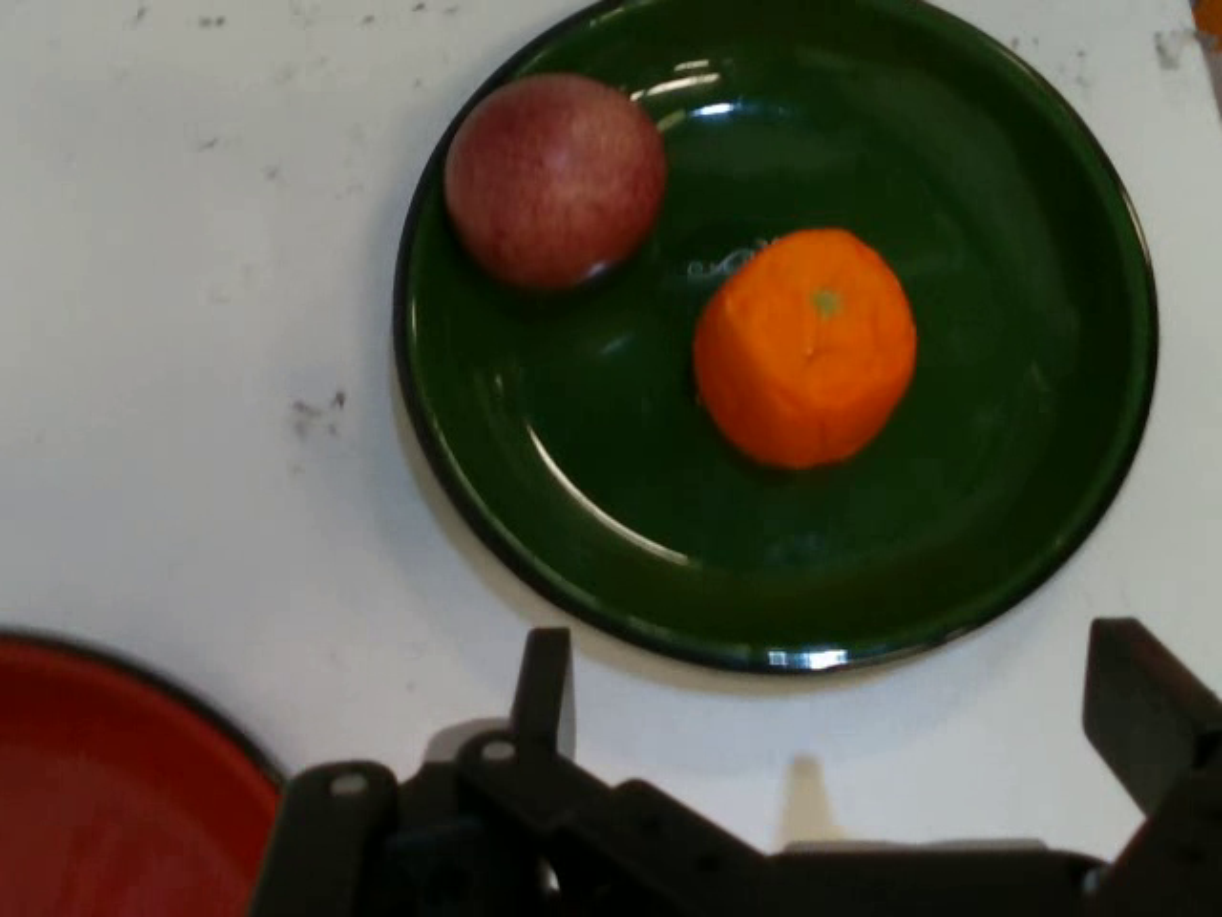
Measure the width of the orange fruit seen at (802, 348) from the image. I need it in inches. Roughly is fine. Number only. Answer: 3
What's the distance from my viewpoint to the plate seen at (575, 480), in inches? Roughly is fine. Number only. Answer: 14
